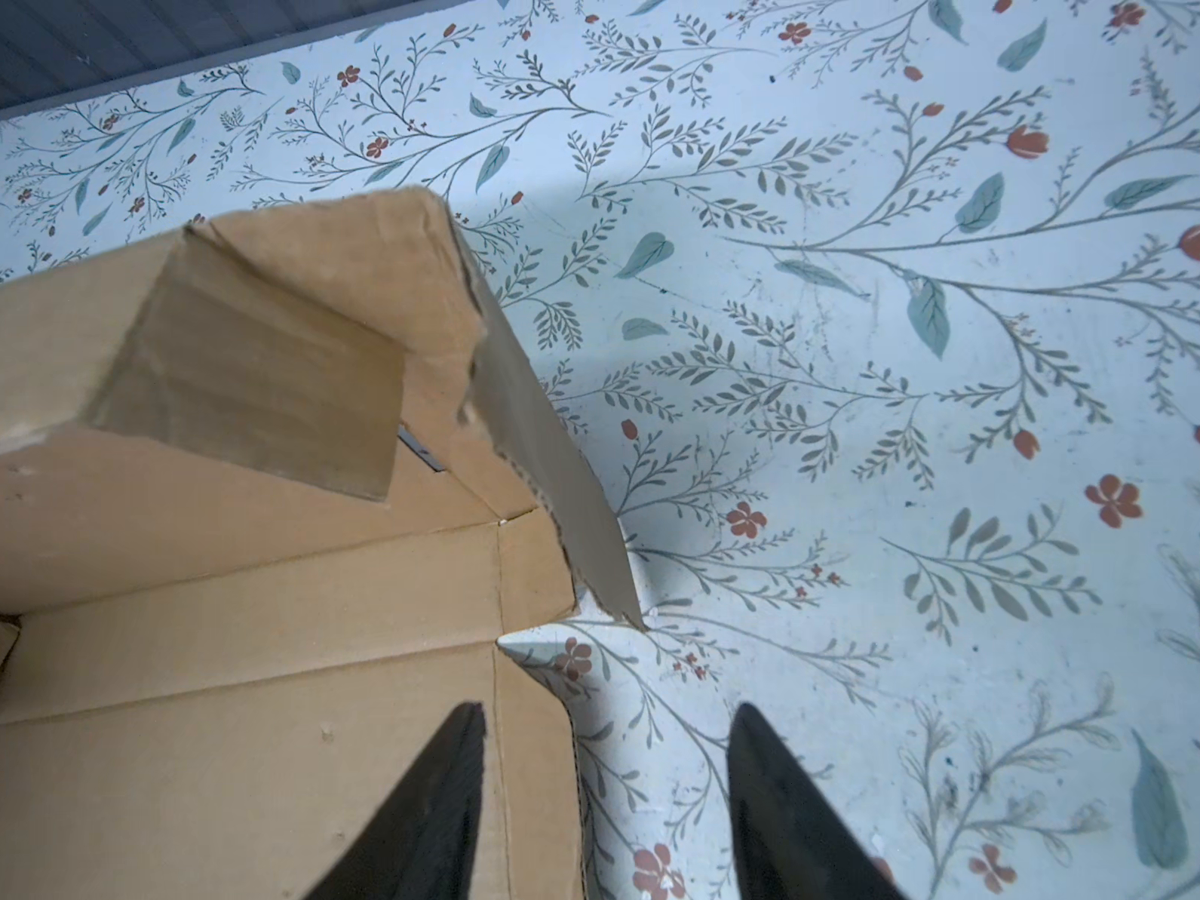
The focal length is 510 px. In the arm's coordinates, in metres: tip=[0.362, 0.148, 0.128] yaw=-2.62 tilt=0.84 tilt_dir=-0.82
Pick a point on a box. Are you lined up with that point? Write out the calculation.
Box: pixel (262, 582)
Spot straight below the gripper: (673, 680)
Error right in the picture ≈ -0.201 m
Error up in the picture ≈ 0.042 m
Picture right, in the arm's axes = (cos(yaw), sin(yaw)) = (cos(-2.62), sin(-2.62)) = (-0.867, -0.498)
Picture up, in the arm's axes = (-sin(yaw), cos(yaw)) = (0.498, -0.867)
Move = error right × picture right + error up × picture up = -0.201 × (-0.867, -0.498) + 0.042 × (0.498, -0.867) = (0.195, 0.064) m
New position = tip + move = (0.362, 0.148) + (0.195, 0.064) = (0.557, 0.212) m
Length of the move = √(0.195² + 0.064²) = 0.205 m
Lined up (within 0.02 m)? 0.205 ≥ 0.02, so no
